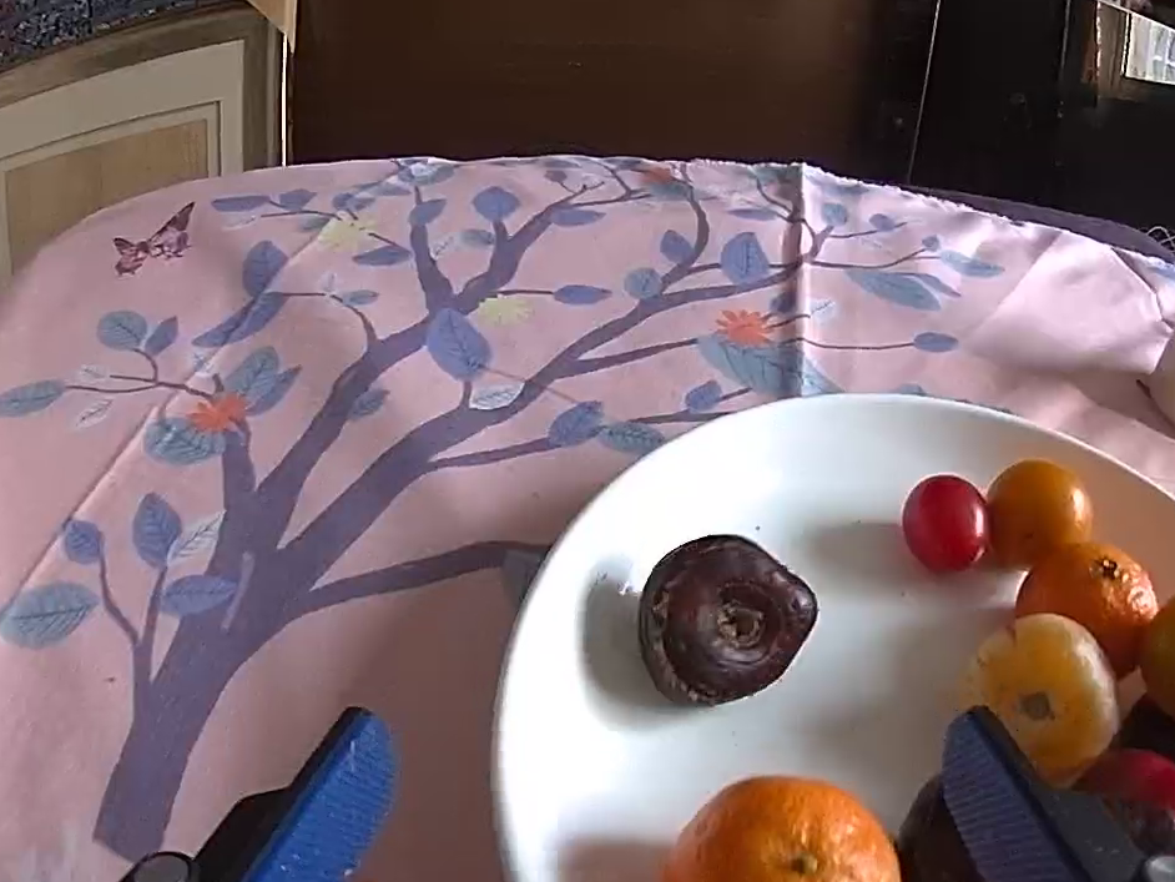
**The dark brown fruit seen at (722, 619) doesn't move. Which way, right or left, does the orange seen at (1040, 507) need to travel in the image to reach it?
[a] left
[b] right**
a

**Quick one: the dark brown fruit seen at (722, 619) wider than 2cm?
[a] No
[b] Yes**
b

